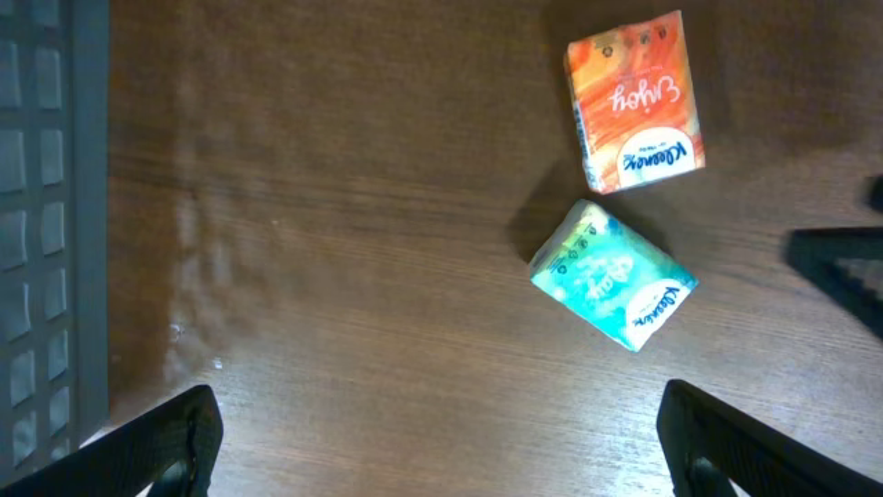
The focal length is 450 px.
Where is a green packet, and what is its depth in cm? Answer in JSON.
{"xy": [599, 268], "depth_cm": 23.5}
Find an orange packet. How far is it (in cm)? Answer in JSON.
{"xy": [627, 64], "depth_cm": 21.1}
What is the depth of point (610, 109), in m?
0.22
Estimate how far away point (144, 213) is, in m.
0.28
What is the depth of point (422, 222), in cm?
26.6
